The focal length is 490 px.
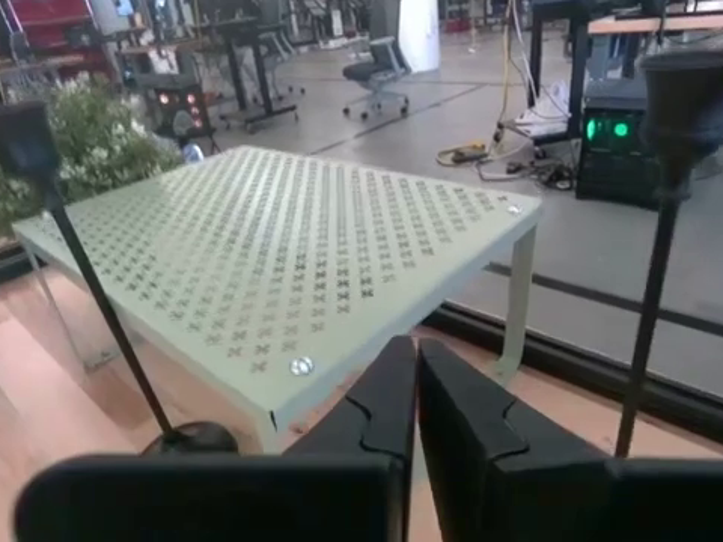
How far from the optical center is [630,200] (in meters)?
2.459

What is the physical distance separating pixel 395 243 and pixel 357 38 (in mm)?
5686

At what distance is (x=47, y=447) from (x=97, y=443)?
3.7 cm

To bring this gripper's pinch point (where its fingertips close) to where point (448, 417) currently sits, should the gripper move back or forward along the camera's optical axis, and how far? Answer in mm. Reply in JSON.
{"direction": "back", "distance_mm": 32}

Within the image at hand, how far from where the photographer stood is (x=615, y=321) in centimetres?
168.9

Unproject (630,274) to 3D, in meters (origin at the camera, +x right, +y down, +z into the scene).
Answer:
(1.072, 0.015, 1.927)

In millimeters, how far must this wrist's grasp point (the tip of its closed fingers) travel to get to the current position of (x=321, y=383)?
84

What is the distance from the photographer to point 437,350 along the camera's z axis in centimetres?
9.6

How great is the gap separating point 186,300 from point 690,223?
251.0 centimetres

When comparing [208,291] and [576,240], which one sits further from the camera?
[576,240]

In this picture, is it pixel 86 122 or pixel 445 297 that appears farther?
pixel 86 122

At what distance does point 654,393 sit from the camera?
32.6cm

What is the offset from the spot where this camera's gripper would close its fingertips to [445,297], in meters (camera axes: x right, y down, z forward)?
(0.028, -0.006, 0.127)

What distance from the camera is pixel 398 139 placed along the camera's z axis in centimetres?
389.1

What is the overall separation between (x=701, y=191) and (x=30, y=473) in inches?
115.19

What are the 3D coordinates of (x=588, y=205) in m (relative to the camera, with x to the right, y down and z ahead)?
(1.172, -0.338, 2.507)

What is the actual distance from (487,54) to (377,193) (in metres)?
6.579

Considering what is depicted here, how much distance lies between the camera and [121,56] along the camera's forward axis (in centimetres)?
482.6

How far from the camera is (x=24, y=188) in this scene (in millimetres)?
414

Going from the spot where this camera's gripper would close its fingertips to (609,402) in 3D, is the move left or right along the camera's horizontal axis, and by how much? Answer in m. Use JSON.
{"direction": "right", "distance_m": 0.162}

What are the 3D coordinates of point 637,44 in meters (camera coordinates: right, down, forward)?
(1.557, -1.276, 2.720)

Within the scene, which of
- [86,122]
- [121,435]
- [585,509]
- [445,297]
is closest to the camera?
[585,509]

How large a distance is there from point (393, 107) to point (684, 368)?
3.878m

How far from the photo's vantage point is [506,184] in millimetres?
2862

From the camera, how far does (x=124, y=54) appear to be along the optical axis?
4.799 meters

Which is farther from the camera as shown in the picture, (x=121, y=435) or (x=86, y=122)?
(x=86, y=122)

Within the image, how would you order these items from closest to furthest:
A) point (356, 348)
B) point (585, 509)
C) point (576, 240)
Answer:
point (585, 509) < point (356, 348) < point (576, 240)
